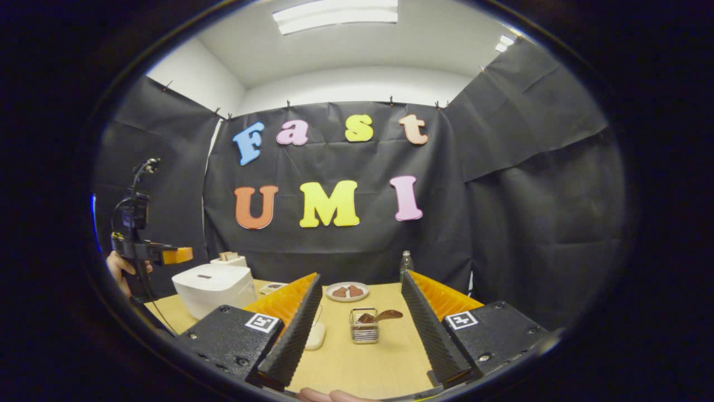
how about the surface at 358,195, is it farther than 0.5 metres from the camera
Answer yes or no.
Yes
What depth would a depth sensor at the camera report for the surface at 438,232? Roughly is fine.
1.00 metres or so.
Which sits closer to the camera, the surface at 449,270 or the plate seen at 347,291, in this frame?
Going with the plate seen at 347,291.
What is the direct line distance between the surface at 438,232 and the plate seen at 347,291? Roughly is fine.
Straight line: 0.66 metres.
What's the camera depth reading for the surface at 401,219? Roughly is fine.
Looks like 1.01 metres.
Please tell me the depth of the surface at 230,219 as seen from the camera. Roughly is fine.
Roughly 0.90 metres from the viewpoint.
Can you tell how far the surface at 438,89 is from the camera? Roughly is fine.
Maybe 1.44 metres.
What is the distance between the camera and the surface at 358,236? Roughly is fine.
It's roughly 1.01 metres from the lens.
